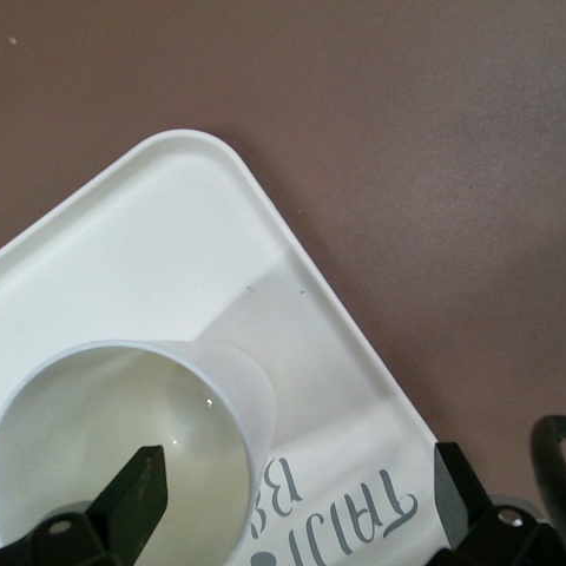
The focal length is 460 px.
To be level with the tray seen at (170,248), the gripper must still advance 5.3 centimetres.
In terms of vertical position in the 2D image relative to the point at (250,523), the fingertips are further up.
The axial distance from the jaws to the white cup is 1.8 centimetres.
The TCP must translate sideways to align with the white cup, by 7.7 centimetres to the left.
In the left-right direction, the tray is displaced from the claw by 6.1 centimetres to the left.
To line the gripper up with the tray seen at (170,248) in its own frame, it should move 6.1 centimetres to the left and 7.1 centimetres up.
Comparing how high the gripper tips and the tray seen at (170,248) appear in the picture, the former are lower.
